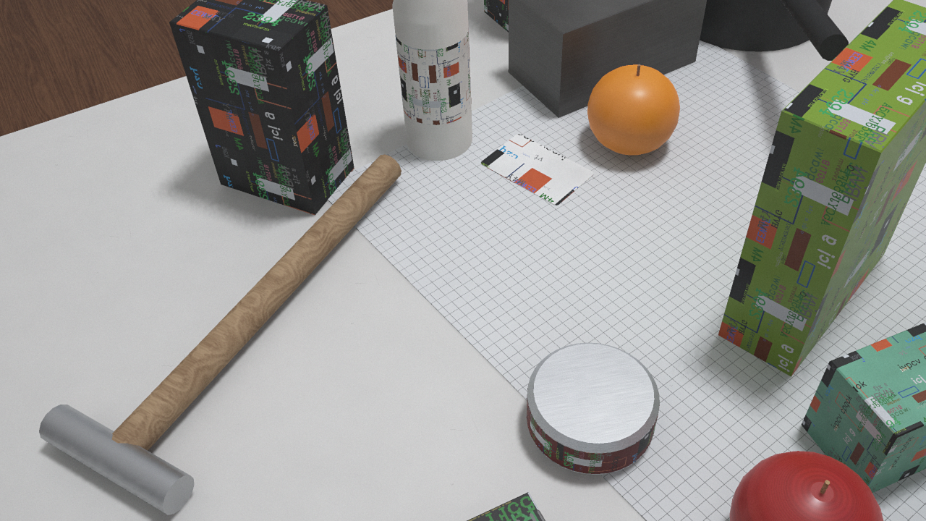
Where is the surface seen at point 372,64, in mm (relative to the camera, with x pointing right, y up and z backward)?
(-91, 198, -888)

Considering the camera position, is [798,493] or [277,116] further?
[277,116]

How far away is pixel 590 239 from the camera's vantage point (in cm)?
70.7

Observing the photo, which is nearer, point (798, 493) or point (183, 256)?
point (798, 493)

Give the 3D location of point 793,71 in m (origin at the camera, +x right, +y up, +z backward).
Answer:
(0.321, 0.184, -0.854)

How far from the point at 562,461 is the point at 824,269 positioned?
0.655 feet

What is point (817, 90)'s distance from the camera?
19.65 inches

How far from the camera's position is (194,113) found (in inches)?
33.20

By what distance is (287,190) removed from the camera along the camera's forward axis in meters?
0.732

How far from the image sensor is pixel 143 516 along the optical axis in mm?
557

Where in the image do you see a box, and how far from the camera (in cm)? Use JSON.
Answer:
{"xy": [832, 190], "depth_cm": 49.7}

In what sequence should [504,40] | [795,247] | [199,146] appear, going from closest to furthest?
[795,247], [199,146], [504,40]

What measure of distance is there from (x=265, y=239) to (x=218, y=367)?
14.2 cm

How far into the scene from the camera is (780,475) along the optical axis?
1.581 ft

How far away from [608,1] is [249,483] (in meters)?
0.506

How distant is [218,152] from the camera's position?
0.738 m

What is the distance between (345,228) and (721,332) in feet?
0.982

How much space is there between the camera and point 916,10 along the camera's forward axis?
0.552m
